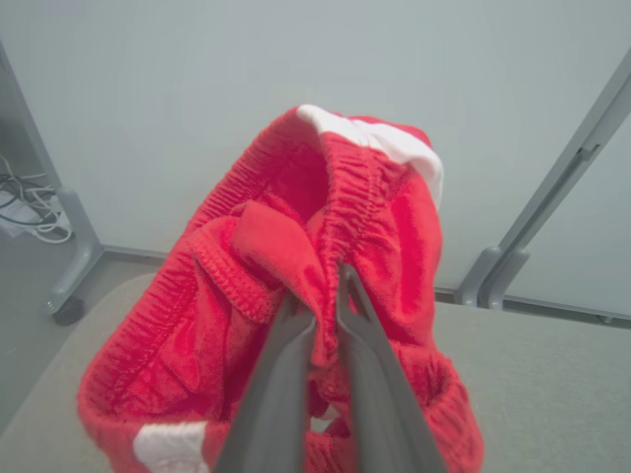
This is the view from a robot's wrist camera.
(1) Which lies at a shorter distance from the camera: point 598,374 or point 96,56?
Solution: point 598,374
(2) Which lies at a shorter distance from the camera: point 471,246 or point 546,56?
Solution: point 546,56
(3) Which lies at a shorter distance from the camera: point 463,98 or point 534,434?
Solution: point 534,434
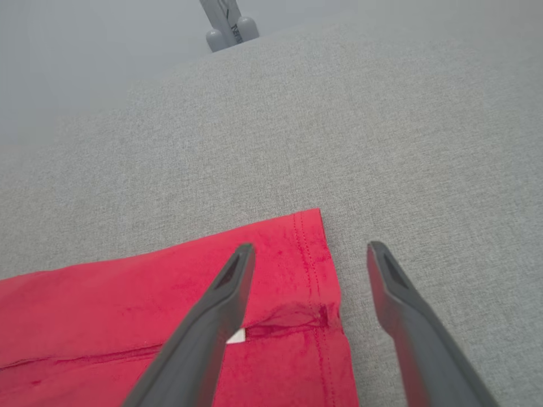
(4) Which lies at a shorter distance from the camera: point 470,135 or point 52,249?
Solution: point 470,135
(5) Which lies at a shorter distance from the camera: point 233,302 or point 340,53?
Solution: point 233,302
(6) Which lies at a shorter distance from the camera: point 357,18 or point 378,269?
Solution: point 378,269
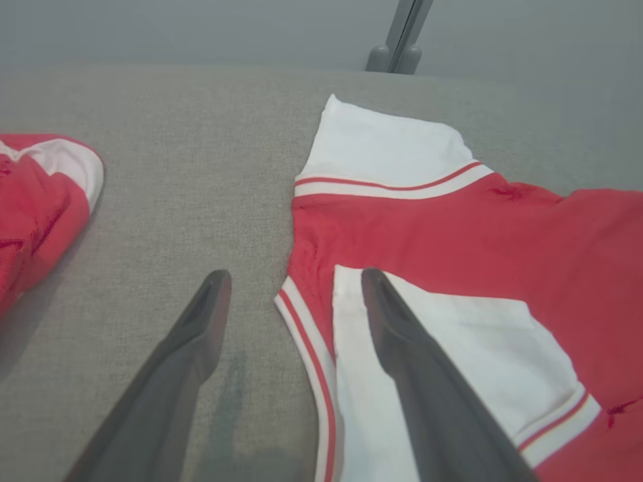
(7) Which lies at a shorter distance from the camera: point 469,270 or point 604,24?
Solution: point 469,270
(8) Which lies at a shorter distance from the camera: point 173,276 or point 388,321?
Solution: point 388,321
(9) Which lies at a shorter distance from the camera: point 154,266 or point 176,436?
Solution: point 176,436
